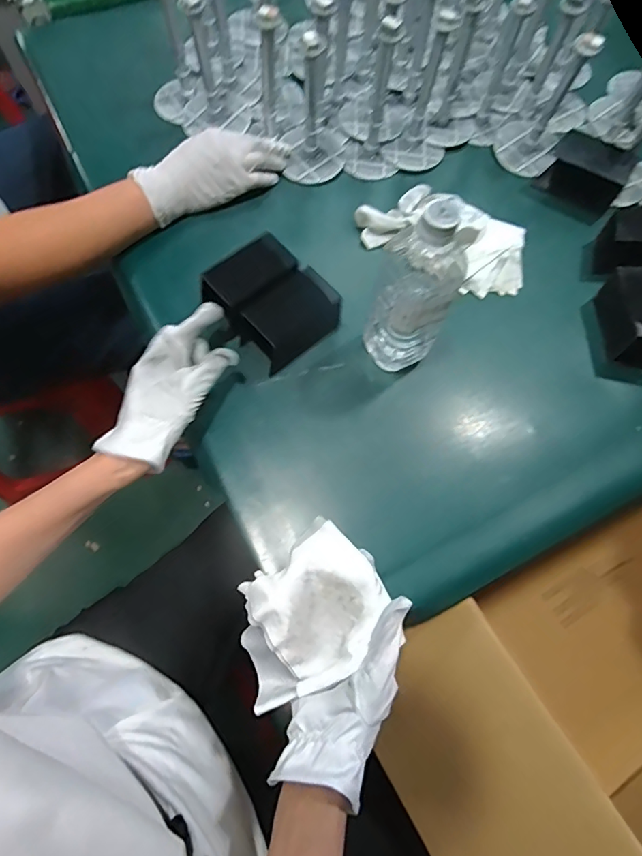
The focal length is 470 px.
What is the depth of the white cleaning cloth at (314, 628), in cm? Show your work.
Edge pixels: (254, 710), (390, 598)
Real size: about 15.2 cm
Apparent size = sqrt((390 - 254)^2 + (710 - 598)^2) = 176 px
Depth = focal length * real size / apparent size = 470 * 15.2 / 176 = 40.6 cm
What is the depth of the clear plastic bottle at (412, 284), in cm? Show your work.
Edge pixels: (443, 198), (396, 373)
Real size: about 17.2 cm
Apparent size = sqrt((443 - 396)^2 + (373 - 198)^2) = 181 px
Depth = focal length * real size / apparent size = 470 * 17.2 / 181 = 44.7 cm
